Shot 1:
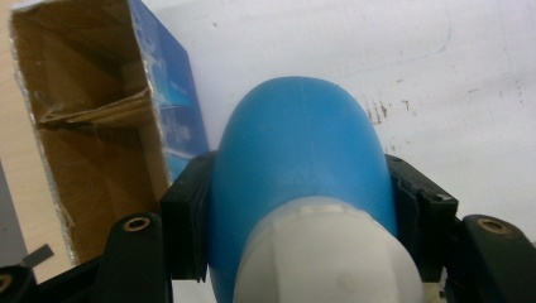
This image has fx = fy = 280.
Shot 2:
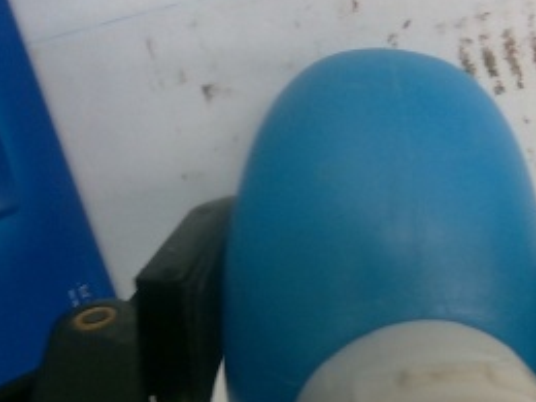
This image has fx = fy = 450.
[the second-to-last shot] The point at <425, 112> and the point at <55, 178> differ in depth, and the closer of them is the point at <55, 178>.
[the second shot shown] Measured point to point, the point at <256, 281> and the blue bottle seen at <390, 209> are 2.5 cm apart.
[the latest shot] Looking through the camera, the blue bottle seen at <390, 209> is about 7.1 cm away.
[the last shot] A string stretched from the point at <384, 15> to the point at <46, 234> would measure 17.7 cm.
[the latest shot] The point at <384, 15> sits 20.4 cm from the camera.
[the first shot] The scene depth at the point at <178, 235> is 7.2 cm.
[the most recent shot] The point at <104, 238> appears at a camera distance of 23.6 cm.
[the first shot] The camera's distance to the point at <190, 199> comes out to 7.1 cm.
